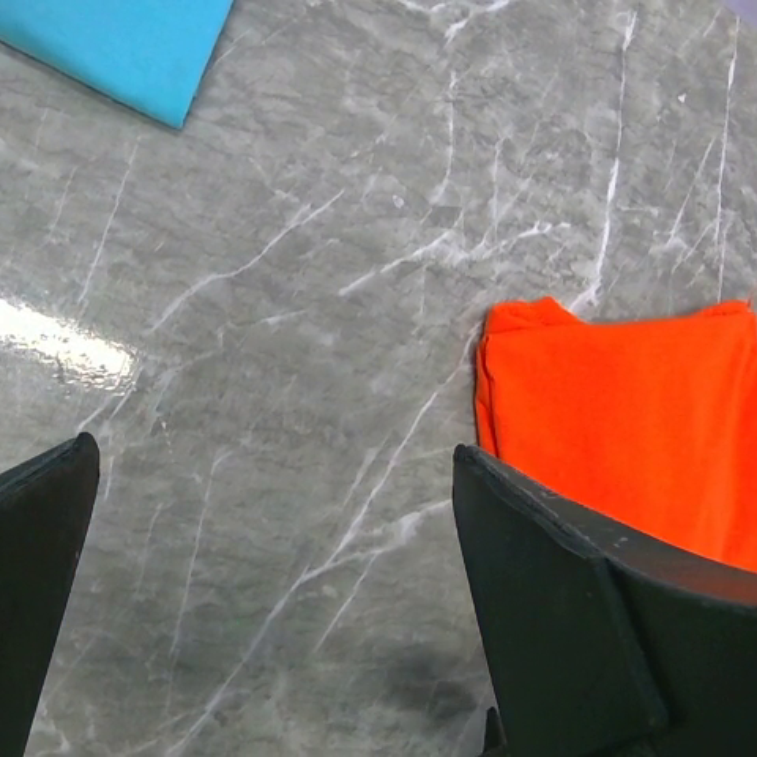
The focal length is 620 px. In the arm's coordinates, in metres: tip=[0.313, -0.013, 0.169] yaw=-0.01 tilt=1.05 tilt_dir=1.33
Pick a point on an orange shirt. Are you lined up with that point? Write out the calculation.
Orange shirt: at (631, 426)
Going straight down, the gripper lands at: (168, 455)
Error right in the picture ≈ 0.262 m
Error up in the picture ≈ 0.020 m
Picture right, in the arm's axes = (cos(yaw), sin(yaw)) = (cos(-0.01), sin(-0.01)) = (1.000, -0.010)
Picture up, in the arm's axes = (-sin(yaw), cos(yaw)) = (0.010, 1.000)
Move = error right × picture right + error up × picture up = 0.262 × (1.000, -0.010) + 0.020 × (0.010, 1.000) = (0.262, 0.017) m
Goal = tip + move = (0.313, -0.013) + (0.262, 0.017) = (0.575, 0.004) m
Distance to move = √(0.262² + 0.017²) = 0.263 m
Lined up (within 0.02 m)? 0.263 ≥ 0.02, so no
